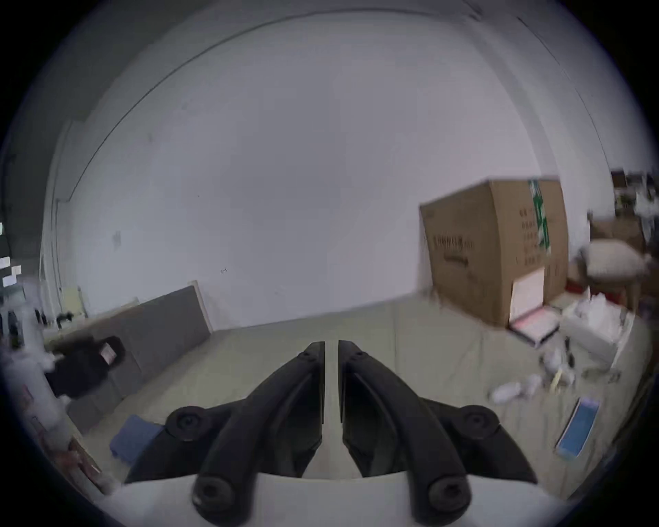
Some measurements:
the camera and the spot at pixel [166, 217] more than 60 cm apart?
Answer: Yep.
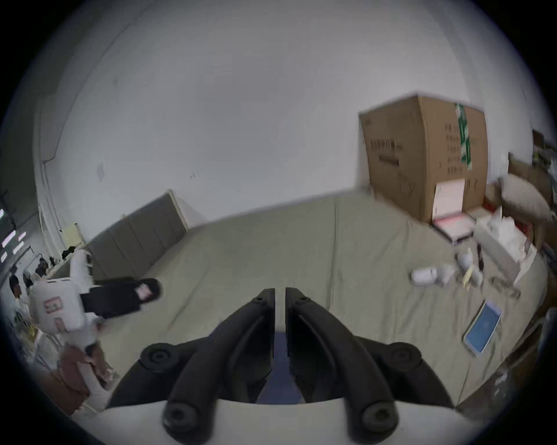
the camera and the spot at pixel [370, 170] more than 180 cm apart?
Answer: Nope.
